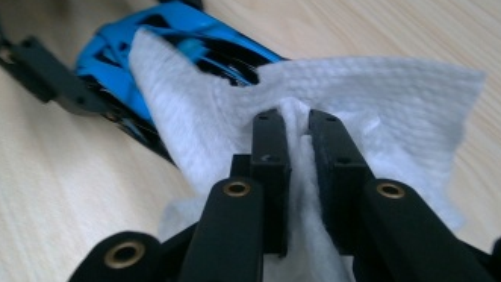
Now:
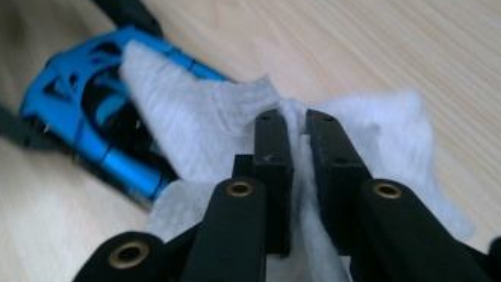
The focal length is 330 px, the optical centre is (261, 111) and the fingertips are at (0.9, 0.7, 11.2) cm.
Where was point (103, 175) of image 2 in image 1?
[147, 139]
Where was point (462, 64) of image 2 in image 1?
[494, 49]
